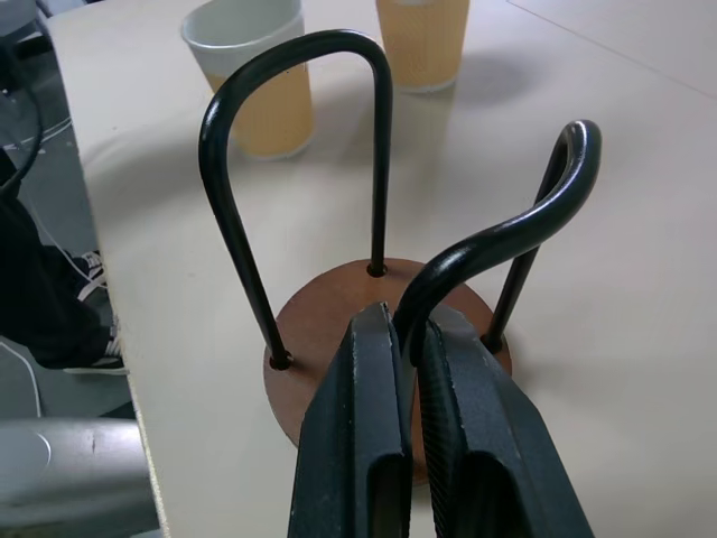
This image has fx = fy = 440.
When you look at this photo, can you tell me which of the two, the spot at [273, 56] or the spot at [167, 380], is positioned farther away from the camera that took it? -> The spot at [167, 380].
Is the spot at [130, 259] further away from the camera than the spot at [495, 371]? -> Yes.
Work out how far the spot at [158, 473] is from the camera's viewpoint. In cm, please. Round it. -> 19cm.
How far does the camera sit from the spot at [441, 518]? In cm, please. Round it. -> 7cm.
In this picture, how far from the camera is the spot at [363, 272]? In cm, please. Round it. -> 21cm.
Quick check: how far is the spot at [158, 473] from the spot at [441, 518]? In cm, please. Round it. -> 17cm.
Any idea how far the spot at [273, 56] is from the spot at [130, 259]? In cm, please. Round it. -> 21cm.
